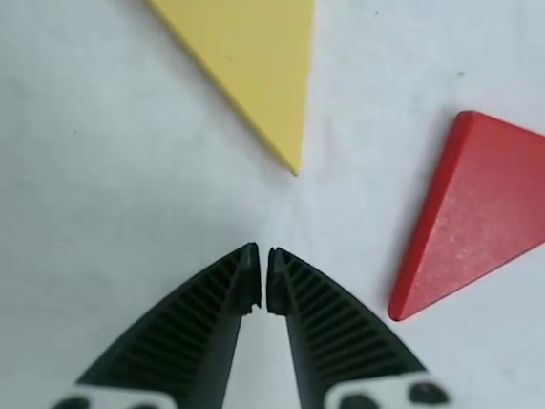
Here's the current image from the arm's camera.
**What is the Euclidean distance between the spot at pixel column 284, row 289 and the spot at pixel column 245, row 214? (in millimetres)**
32 mm.

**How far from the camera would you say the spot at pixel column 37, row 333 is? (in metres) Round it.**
0.14 m.

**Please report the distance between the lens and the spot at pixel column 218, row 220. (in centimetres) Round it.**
14 cm.

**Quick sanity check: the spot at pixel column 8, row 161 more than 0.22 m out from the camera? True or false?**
False.

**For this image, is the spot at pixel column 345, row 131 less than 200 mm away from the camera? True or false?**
True.

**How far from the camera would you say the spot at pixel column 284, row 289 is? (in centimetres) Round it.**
12 cm.

